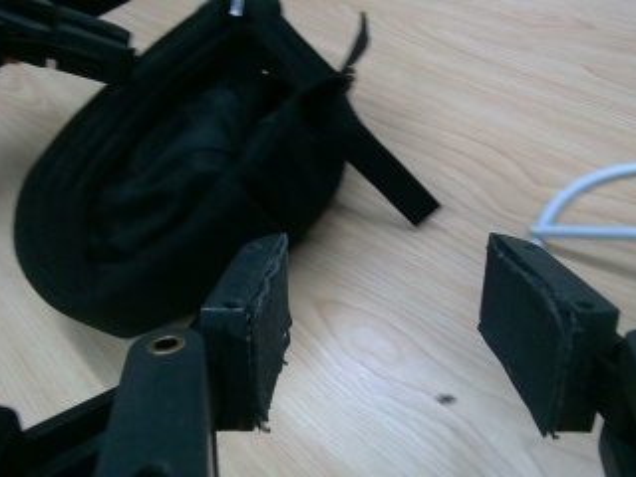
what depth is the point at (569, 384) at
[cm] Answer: 6.9 centimetres.
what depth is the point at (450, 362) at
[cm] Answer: 16.7 centimetres.
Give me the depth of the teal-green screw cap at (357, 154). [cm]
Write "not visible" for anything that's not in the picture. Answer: not visible
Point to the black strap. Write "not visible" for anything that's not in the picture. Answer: (386, 179)
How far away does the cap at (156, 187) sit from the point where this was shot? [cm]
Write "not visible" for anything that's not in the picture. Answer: 22.3 centimetres.
